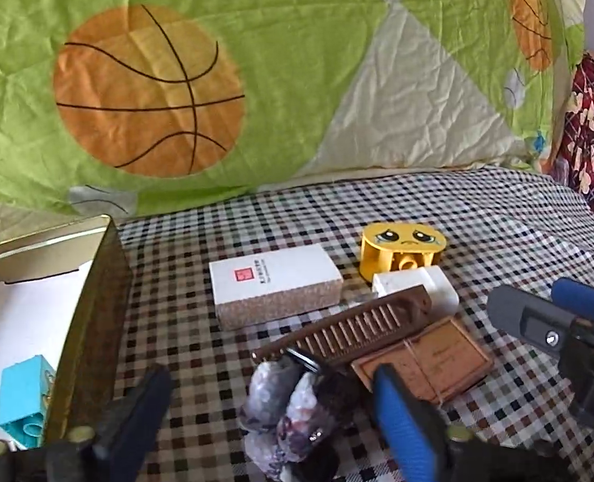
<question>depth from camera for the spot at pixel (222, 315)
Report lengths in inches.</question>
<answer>7 in.</answer>
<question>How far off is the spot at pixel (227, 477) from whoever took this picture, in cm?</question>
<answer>11 cm.</answer>
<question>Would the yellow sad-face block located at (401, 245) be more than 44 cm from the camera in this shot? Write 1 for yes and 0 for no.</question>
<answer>0</answer>
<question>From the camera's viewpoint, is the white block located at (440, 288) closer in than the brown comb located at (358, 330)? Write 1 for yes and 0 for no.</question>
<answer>0</answer>
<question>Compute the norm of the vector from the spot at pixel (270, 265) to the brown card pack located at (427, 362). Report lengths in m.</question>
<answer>0.11 m.</answer>
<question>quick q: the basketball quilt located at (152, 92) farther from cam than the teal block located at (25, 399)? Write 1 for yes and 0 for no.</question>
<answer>1</answer>
